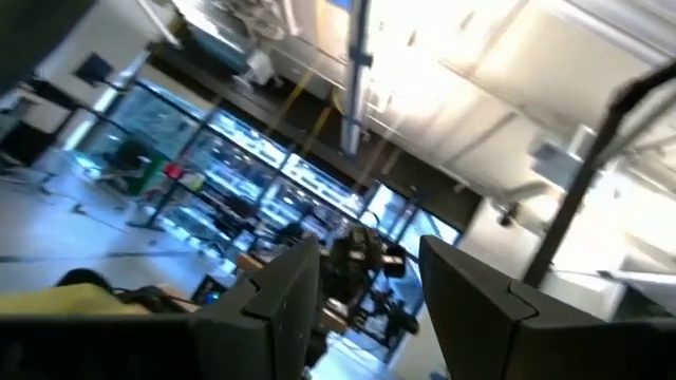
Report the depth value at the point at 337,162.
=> 192.5 in
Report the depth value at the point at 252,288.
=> 2.8 in
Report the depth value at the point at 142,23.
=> 178.2 in
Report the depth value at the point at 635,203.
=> 126.2 in
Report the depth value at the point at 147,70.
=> 199.9 in
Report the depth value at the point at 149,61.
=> 200.6 in
